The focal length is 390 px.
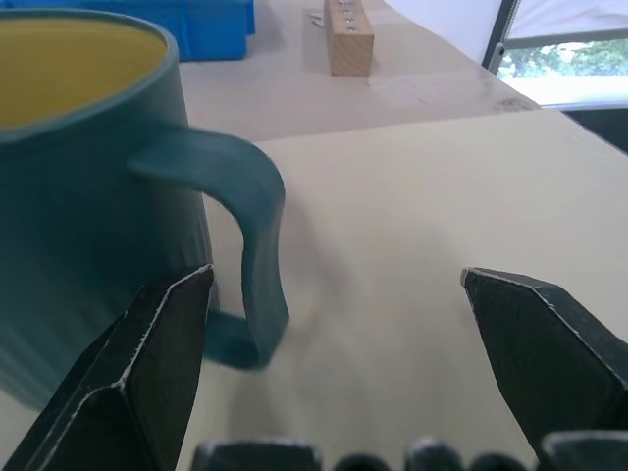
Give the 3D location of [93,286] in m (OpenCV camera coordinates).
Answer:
(-0.047, 0.011, 0.084)

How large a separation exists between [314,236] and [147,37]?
94 millimetres

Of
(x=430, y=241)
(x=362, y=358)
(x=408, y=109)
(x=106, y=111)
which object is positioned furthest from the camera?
(x=408, y=109)

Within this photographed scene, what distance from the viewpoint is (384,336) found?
0.434ft

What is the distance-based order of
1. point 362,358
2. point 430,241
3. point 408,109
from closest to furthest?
point 362,358
point 430,241
point 408,109

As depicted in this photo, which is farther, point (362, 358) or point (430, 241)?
point (430, 241)

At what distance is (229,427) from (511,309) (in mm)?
82

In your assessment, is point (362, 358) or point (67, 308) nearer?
point (67, 308)

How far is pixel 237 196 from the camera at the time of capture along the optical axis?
78mm

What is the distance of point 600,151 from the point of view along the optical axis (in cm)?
23.9

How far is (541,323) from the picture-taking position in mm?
72

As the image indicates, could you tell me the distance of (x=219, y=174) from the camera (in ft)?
0.254

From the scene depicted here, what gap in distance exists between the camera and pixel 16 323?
0.082 metres

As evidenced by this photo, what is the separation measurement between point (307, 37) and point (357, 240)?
282mm

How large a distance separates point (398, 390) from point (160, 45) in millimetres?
120

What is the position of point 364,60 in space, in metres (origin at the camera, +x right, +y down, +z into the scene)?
(0.044, -0.139, 0.305)

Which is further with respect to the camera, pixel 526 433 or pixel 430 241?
pixel 430 241

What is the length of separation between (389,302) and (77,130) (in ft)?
0.367

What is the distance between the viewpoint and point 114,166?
72mm

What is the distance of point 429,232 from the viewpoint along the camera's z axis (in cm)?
17.2

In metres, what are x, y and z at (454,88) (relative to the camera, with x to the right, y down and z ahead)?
(0.115, -0.116, 0.303)

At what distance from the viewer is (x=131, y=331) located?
0.065 m

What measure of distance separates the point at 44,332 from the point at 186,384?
3.7cm
